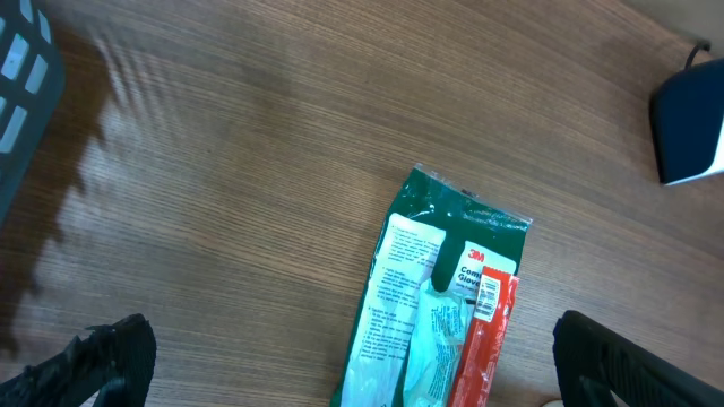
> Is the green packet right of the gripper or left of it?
Right
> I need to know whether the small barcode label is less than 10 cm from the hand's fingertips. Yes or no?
No
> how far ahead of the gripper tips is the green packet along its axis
19.9 cm
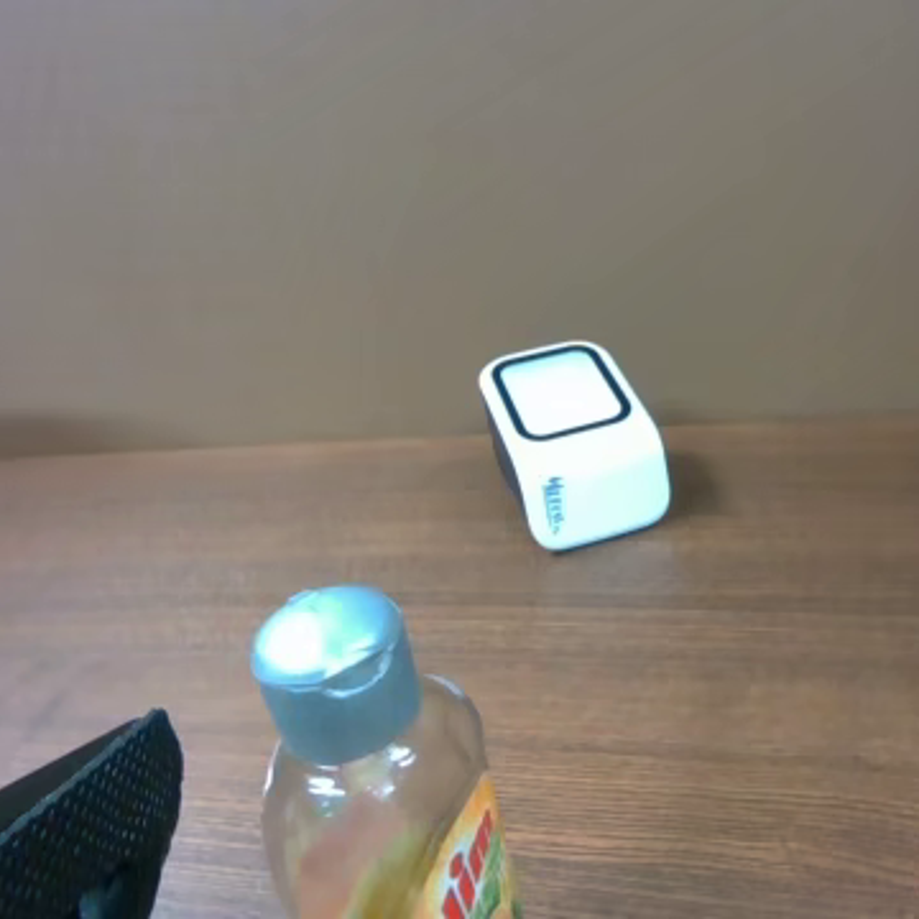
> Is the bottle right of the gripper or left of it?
Left
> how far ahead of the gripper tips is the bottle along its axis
5.3 cm
